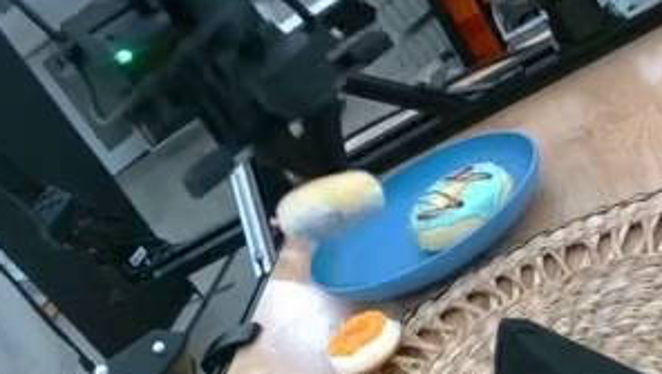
[request] Could you estimate how far the surface at (634,36) is from the camera?
[reply] The surface at (634,36) sits 0.698m from the camera.
[request] Which has the larger depth value, the surface at (622,256) or the surface at (338,108)?
[reply] Depth comparison of the surface at (622,256) and the surface at (338,108): the farther is the surface at (338,108).
[request] does the camera sit more than 1m from the surface at (408,303)
Yes or no?
[reply] no
[request] Which is further off, the surface at (267,222) or the surface at (285,337)?
[reply] Of the surface at (267,222) and the surface at (285,337), the one sitting further away is the surface at (267,222).
[request] the depth at the surface at (135,99)?
[reply] From the lens, the surface at (135,99) is about 0.463m away.
